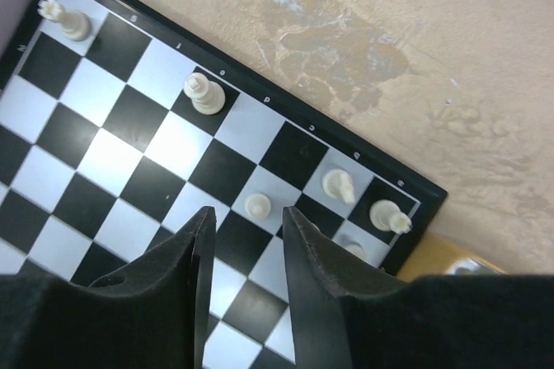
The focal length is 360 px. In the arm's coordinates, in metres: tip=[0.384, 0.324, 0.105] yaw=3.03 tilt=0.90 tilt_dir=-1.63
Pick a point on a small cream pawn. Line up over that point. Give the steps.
Small cream pawn: pixel (387, 217)
Where the gripper would land: (256, 201)
Error right in the image ≈ 0.076 m
Error up in the image ≈ -0.009 m
Image right, in the arm's axes = (cos(yaw), sin(yaw)) = (cos(3.03), sin(3.03)) = (-0.994, 0.111)
Image up, in the arm's axes = (-sin(yaw), cos(yaw)) = (-0.111, -0.994)
Move = error right × image right + error up × image up = 0.076 × (-0.994, 0.111) + (-0.009) × (-0.111, -0.994) = (-0.075, 0.017) m
Target = tip + move = (0.384, 0.324) + (-0.075, 0.017) = (0.309, 0.341) m
Distance to move = √((-0.075)² + 0.017²) = 0.077 m
Lined up to begin with (within 0.02 m)? 0.077 ≥ 0.02, so no
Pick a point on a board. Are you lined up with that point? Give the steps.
Board: pixel (89, 162)
Where the gripper would land: (256, 201)
Error right in the image ≈ -0.104 m
Error up in the image ≈ 0.024 m
Image right, in the arm's axes = (cos(yaw), sin(yaw)) = (cos(3.03), sin(3.03)) = (-0.994, 0.111)
Image up, in the arm's axes = (-sin(yaw), cos(yaw)) = (-0.111, -0.994)
Move = error right × image right + error up × image up = -0.104 × (-0.994, 0.111) + 0.024 × (-0.111, -0.994) = (0.101, -0.035) m
Target = tip + move = (0.384, 0.324) + (0.101, -0.035) = (0.485, 0.289) m
Distance to move = √(0.101² + (-0.035)²) = 0.107 m
Lined up (within 0.02 m)? 0.107 ≥ 0.02, so no
